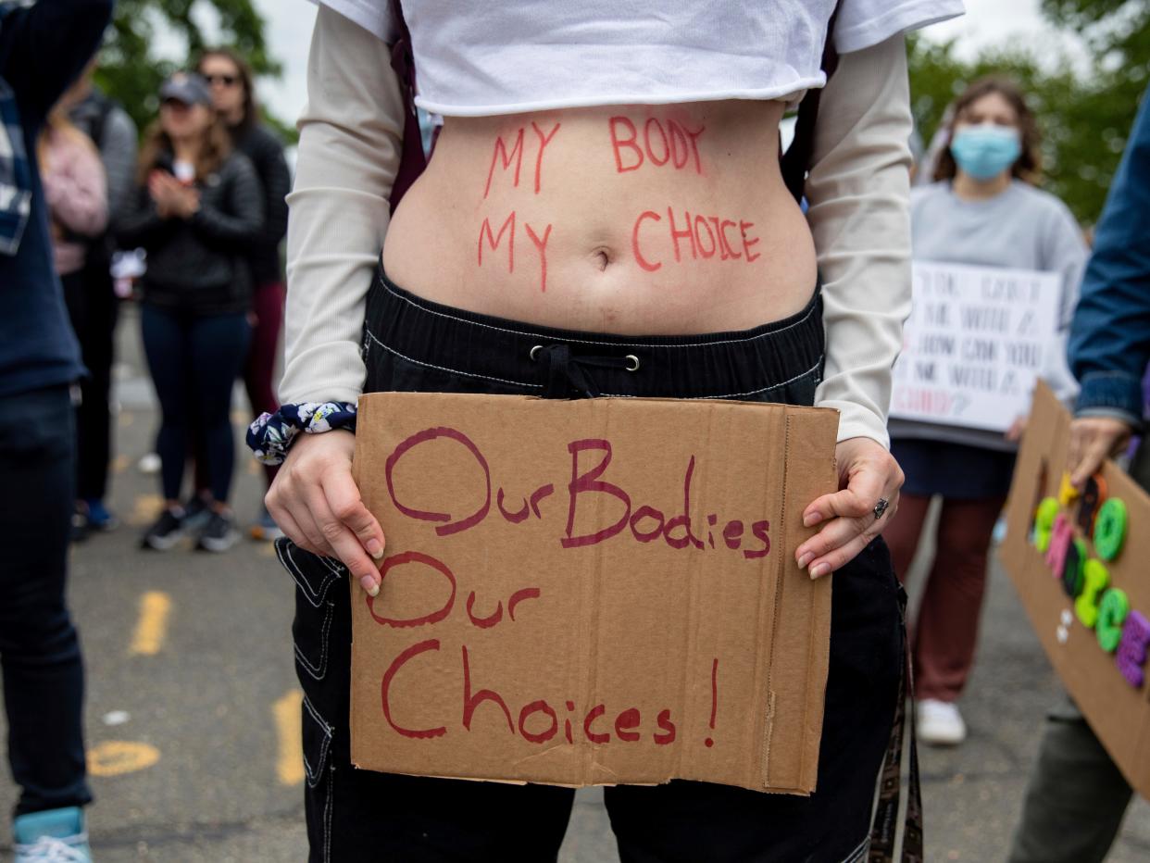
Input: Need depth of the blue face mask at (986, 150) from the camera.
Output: That's 3.65 m.
